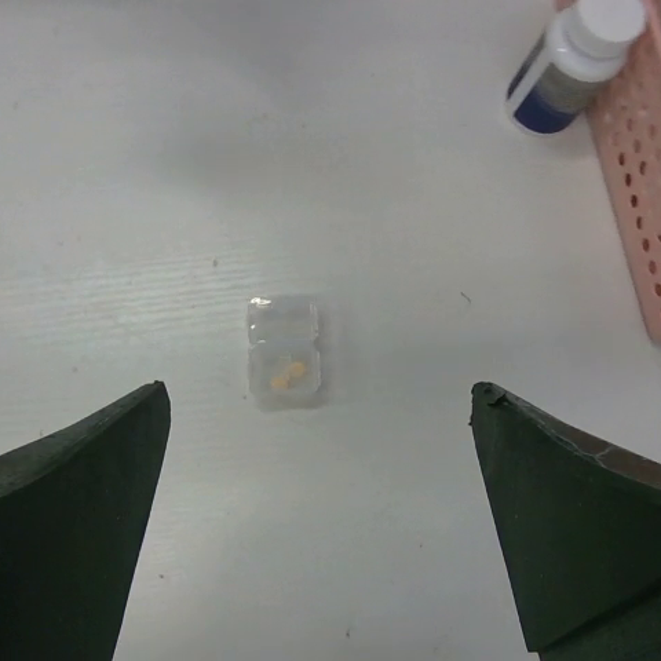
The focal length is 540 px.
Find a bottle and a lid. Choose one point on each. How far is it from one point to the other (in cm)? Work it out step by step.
Bottle: pixel (581, 48), depth ≈ 29.8 cm
Lid: pixel (603, 28), depth ≈ 28.8 cm
Gap in the image plane ≈ 0.9 cm
Depth gap = 29.8 − 28.8 = 1.0 cm
Straight-line distance = √(gap in the image plane² + depth gap²) = √(0.9² + 1.0²) = 1.3 cm
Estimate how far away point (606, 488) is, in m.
0.080
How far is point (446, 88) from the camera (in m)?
0.371
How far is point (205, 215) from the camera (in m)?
0.338
